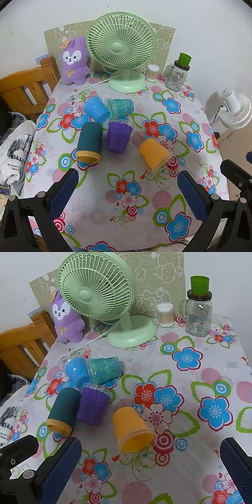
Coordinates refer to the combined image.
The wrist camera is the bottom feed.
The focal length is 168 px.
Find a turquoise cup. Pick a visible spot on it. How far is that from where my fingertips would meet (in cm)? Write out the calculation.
Where the fingertips would meet: at (151, 437), depth ~ 12.9 cm
Turquoise cup: at (105, 366), depth ~ 40.0 cm
Forward = object depth - fingertip depth = 40.0 - 12.9 = 27.1 cm
Right of the fingertips ~ -11.1 cm
Down from the fingertips ~ -9.5 cm
Total distance = sqrt(forward**2 + right**2 + down**2) = sqrt(27.1**2 + (-11.1)**2 + (-9.5)**2) = 30.8 cm
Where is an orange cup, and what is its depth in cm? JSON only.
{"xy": [131, 429], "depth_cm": 27.7}
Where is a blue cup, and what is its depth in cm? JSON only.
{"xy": [75, 369], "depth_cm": 40.8}
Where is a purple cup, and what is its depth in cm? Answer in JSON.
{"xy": [93, 405], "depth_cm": 34.0}
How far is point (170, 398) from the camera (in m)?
0.385
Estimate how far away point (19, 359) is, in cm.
75.7
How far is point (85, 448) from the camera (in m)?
0.342
